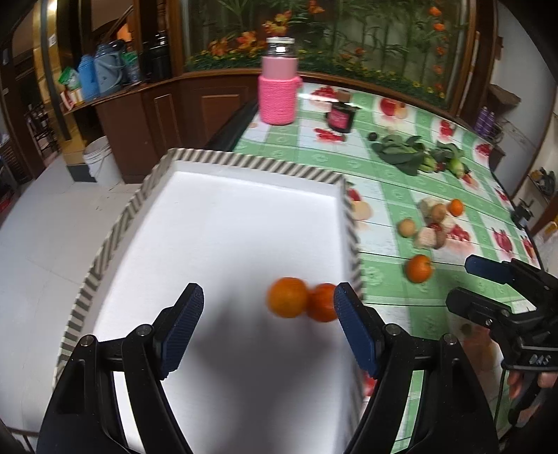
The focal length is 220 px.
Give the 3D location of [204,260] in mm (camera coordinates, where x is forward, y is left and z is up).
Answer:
(193, 70, -32)

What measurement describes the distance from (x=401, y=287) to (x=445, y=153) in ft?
1.27

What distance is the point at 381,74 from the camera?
3.148 ft

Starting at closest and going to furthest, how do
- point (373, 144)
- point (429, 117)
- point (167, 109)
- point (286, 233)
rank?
1. point (286, 233)
2. point (373, 144)
3. point (429, 117)
4. point (167, 109)

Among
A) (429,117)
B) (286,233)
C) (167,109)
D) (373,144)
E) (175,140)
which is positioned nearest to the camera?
(286,233)

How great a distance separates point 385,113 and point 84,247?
5.587 ft

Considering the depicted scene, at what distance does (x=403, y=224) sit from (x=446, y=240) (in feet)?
0.31

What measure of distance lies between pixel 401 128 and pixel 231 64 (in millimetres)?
1010

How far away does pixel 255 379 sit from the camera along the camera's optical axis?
13.4cm

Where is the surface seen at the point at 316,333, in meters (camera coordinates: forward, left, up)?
(0.163, -0.032, -0.088)

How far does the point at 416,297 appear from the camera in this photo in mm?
192

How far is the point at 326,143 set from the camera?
1.240 ft

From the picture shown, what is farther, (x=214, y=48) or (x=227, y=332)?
(x=214, y=48)

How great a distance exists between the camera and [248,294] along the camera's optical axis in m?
0.18

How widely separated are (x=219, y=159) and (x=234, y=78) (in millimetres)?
1079

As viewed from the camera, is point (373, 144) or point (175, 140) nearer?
point (373, 144)

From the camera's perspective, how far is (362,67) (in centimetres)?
95.1

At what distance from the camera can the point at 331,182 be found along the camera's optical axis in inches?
10.27

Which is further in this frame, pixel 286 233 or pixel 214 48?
pixel 214 48

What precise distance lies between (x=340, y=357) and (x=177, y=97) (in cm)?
145.0

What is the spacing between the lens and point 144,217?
209mm

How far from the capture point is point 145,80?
35.63 inches

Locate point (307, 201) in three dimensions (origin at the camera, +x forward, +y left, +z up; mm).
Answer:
(263, -35, 31)
